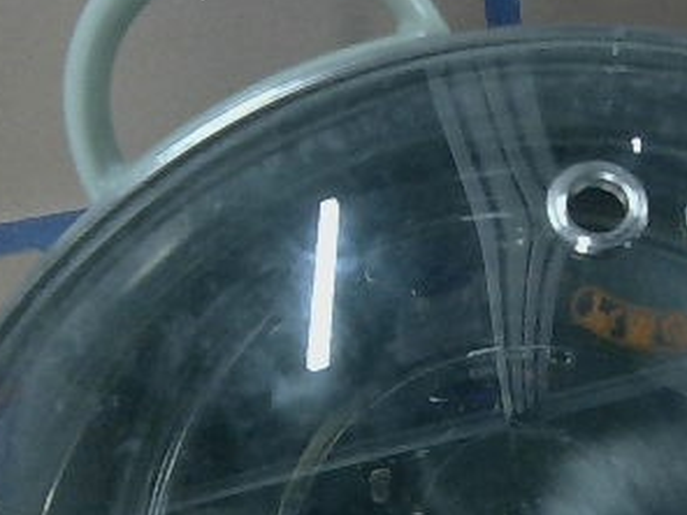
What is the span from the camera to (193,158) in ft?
0.601

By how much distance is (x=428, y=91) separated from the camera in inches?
7.01

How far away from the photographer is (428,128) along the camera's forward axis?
17.8 cm

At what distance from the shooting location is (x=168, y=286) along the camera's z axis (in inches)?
7.59

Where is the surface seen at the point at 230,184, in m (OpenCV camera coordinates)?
(-0.019, -0.012, 0.186)

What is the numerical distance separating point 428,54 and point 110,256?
0.206ft

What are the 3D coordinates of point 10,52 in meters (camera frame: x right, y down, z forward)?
(-0.094, -0.058, 0.329)

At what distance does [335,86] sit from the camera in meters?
0.180

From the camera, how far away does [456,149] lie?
17.7 centimetres

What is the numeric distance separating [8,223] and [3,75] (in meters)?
0.043

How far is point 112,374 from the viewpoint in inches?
7.68

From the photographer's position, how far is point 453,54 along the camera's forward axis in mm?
175

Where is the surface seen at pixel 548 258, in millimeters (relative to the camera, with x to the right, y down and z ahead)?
(34, 0, 174)

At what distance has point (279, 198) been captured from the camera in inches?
7.34

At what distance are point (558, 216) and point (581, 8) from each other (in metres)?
0.157
